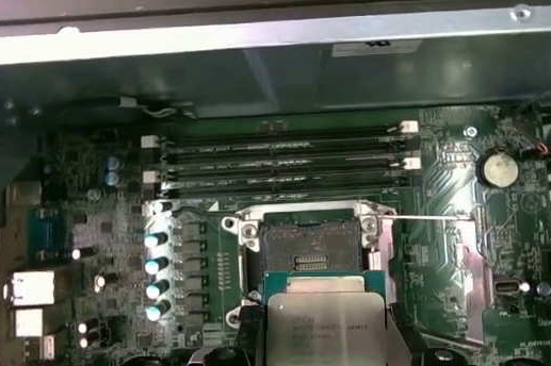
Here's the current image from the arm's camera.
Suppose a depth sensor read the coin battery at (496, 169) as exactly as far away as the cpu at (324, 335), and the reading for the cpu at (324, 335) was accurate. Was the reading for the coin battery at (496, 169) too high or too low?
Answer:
too low
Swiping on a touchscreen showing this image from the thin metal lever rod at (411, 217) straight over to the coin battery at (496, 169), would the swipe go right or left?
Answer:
right
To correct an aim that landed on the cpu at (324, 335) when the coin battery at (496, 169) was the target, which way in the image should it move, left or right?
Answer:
right
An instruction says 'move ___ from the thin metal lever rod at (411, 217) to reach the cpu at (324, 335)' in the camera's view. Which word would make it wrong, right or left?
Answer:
right
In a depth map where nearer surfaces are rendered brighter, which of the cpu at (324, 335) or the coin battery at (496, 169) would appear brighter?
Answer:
the cpu
